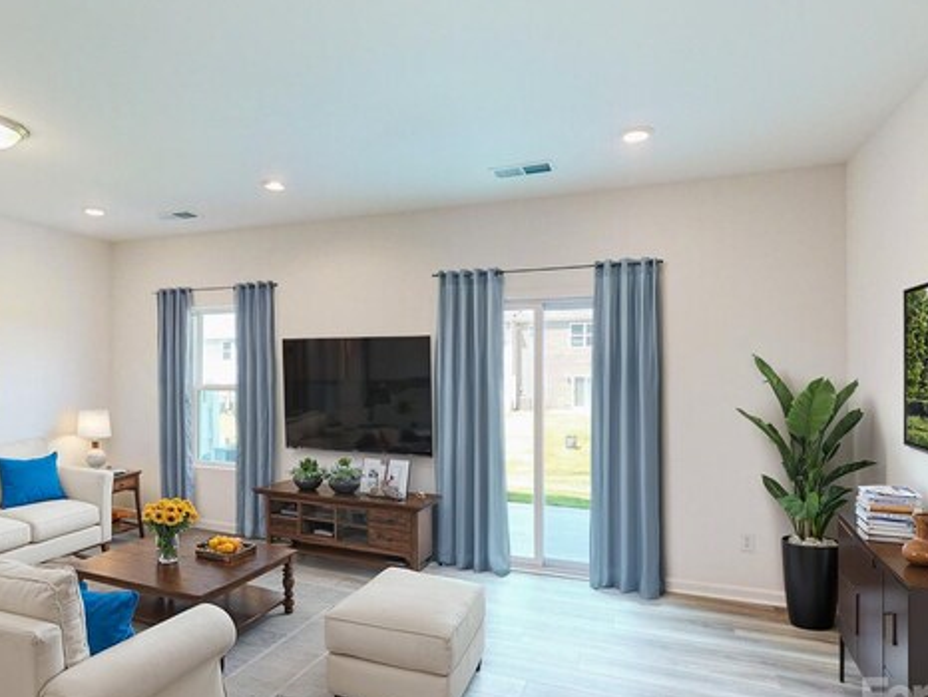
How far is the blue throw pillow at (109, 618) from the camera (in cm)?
202.9
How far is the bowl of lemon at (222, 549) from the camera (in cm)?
358.4
